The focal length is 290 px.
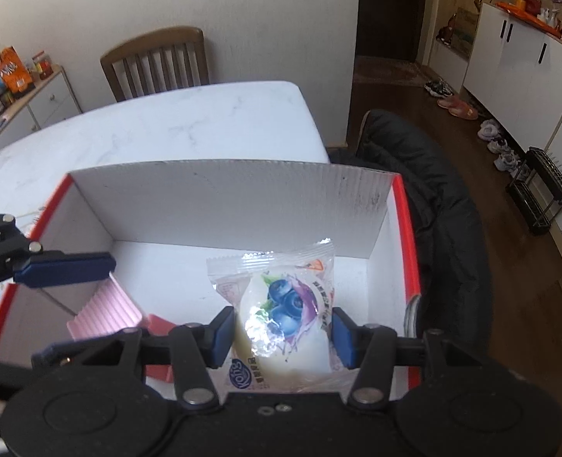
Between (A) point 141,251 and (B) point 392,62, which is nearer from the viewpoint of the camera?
(A) point 141,251

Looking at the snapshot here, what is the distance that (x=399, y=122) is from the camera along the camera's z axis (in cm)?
35.4

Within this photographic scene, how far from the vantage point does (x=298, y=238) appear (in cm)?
24.8

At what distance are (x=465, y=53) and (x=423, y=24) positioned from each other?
26.93 inches

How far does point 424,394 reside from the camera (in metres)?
0.05

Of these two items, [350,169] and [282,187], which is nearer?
[350,169]

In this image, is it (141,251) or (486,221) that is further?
(486,221)

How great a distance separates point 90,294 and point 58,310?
49mm

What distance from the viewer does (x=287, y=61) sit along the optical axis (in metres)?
1.05

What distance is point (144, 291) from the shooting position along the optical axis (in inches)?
9.89

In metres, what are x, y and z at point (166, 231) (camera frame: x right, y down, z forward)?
(-0.110, 0.002, 0.264)

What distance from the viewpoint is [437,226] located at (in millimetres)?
256

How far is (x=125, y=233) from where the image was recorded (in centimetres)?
27.4

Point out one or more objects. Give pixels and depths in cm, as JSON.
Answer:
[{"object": "snack packet", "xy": [279, 309], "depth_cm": 13.3}]

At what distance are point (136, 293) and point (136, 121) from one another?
13.93 inches

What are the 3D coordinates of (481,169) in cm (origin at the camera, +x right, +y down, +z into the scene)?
(123.1, -38.6, 144.3)

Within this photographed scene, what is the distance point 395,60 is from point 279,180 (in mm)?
3005

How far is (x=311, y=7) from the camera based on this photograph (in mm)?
865
